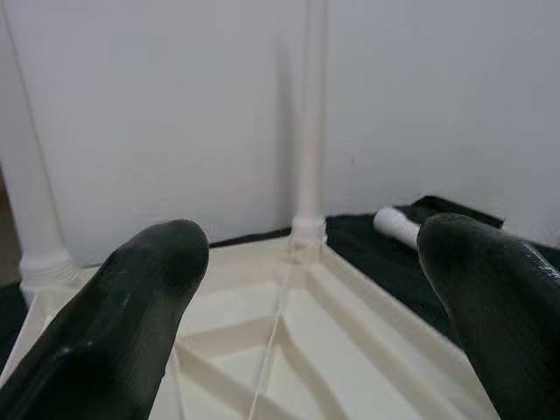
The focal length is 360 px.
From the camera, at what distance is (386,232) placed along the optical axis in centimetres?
54.5

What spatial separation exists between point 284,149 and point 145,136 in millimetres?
196

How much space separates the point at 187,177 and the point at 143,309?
42.1 centimetres

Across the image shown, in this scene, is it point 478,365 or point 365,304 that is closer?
point 478,365

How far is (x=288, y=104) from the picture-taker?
1.716 ft

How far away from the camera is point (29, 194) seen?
1.196ft

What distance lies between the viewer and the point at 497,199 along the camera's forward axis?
2.657 feet

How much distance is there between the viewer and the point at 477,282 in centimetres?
7.7

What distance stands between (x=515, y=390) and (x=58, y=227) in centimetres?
43.8

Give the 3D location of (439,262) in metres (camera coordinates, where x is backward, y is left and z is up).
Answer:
(-0.090, -0.040, -0.014)

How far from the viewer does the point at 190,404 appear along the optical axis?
24.9 cm

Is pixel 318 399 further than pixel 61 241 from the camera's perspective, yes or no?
No

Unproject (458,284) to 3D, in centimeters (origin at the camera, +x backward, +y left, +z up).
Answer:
(-8.3, -4.1, -1.8)

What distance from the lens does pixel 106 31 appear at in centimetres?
39.5

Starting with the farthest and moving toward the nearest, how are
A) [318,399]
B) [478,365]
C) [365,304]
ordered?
1. [365,304]
2. [318,399]
3. [478,365]

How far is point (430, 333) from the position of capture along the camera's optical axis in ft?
0.981

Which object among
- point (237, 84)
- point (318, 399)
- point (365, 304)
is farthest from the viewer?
point (237, 84)

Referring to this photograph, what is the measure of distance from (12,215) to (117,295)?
0.397 m

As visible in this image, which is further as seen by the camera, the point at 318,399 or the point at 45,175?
the point at 45,175

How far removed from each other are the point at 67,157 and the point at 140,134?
83 mm

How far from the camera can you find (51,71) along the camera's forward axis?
37.7cm

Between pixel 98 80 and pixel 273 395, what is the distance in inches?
14.74

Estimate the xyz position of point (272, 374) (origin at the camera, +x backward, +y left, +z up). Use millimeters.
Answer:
(-277, 8, -130)
